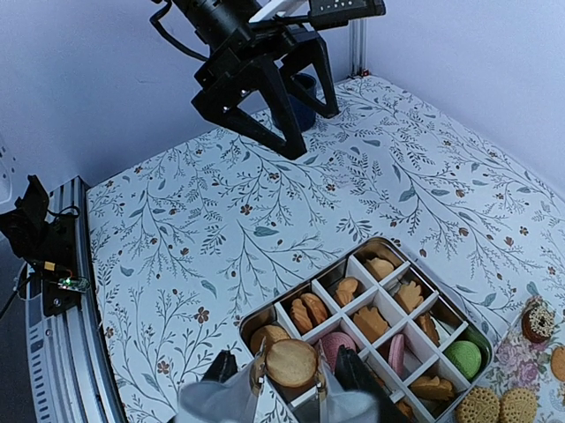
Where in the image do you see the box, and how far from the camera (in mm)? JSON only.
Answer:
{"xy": [309, 284], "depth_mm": 287}

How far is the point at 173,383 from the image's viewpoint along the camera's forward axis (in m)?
0.271

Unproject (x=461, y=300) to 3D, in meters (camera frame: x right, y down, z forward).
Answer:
(0.207, 0.105, 0.298)

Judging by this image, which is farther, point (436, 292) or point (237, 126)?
point (436, 292)

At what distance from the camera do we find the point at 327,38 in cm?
63.2

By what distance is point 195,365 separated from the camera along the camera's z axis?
28.5 cm

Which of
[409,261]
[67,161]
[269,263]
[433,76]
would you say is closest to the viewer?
[409,261]

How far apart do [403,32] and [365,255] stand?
1.742 feet

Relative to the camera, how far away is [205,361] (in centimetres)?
28.7

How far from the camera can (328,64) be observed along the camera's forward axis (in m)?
0.266

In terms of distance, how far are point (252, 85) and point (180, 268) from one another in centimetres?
26.7

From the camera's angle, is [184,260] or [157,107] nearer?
[184,260]

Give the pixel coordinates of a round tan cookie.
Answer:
(291,363)

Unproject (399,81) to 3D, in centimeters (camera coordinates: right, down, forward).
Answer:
(27.7, -30.7, 63.7)

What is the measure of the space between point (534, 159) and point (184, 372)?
0.642 metres

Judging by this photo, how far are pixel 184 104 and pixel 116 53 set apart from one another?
0.182 meters

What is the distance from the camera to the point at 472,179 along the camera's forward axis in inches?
16.44

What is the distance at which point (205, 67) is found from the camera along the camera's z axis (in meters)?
0.203

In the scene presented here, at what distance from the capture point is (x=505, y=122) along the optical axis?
0.442m
